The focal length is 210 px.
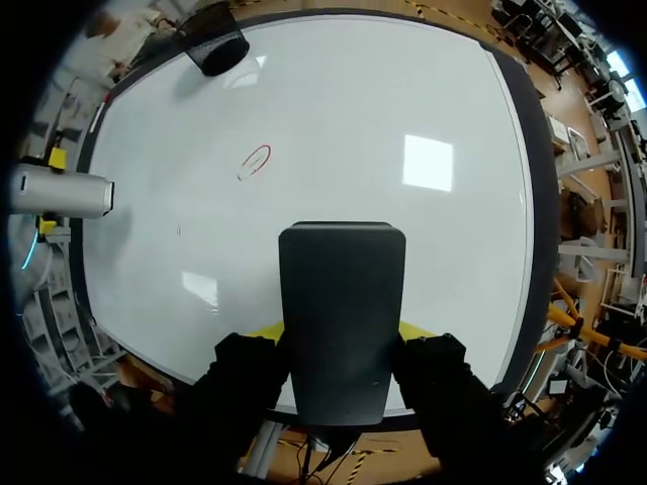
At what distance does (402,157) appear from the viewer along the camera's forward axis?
196 mm

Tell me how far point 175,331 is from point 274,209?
0.232m

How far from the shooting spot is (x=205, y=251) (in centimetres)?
21.1

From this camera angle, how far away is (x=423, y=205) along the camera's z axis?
7.80 inches

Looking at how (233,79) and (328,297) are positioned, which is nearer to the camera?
(328,297)

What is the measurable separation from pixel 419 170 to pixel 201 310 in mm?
296

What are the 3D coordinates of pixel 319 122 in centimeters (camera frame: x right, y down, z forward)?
(-1.7, -12.7, 19.8)

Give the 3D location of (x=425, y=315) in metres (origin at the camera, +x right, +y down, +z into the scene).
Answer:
(0.095, 0.077, 0.204)

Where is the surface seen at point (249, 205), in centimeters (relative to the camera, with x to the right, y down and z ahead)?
(-9.0, -3.9, 20.6)

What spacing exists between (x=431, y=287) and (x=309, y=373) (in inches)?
6.39

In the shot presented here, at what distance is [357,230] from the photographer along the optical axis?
0.260 feet

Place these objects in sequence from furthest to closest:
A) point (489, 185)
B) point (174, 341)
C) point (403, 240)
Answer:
1. point (174, 341)
2. point (489, 185)
3. point (403, 240)

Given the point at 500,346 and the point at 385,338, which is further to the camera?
the point at 500,346

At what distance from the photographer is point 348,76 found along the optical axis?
19.4cm

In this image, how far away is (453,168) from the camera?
19.4 centimetres

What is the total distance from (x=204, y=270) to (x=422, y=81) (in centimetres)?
34.6

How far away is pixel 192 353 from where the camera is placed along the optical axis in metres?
0.221

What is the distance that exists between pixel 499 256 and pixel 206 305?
0.354 m

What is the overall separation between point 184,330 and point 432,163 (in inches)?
14.55

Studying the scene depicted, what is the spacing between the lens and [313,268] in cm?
8.0

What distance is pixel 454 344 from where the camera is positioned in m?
0.070

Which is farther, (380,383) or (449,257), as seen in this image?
(449,257)

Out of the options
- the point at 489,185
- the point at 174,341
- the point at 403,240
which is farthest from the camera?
the point at 174,341
